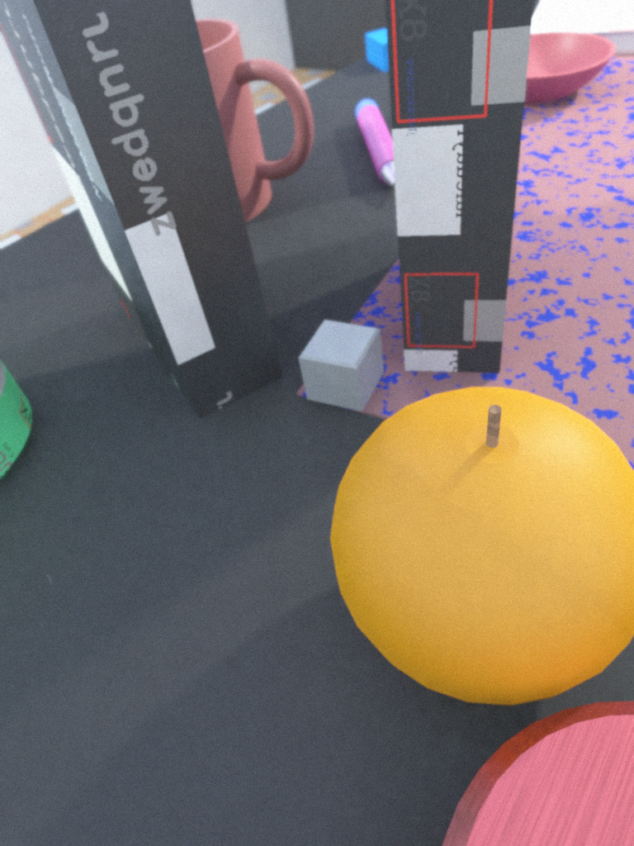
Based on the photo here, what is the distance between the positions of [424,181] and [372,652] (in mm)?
142

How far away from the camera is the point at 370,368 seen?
23.6cm

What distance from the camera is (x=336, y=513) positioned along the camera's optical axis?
14.8 cm

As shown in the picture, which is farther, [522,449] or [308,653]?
[308,653]

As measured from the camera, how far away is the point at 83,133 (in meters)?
0.17

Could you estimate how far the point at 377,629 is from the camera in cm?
13.6

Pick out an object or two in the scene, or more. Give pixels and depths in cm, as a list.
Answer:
- marker (377, 140): 38.1 cm

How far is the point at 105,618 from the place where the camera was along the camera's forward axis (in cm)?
19.4

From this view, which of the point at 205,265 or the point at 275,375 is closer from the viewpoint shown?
the point at 205,265

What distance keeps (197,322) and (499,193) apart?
11.0 cm

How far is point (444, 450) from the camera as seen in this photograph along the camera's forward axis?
131mm

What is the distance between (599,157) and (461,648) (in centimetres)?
33.2

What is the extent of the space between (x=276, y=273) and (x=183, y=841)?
0.25 meters

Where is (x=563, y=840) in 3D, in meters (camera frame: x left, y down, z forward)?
(-0.044, 0.074, 0.110)

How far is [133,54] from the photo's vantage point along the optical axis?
6.50 inches

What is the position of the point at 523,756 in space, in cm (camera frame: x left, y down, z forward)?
(-4.0, 6.5, 12.0)

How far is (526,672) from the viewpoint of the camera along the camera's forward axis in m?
0.12

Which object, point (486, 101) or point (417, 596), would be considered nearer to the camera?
point (417, 596)
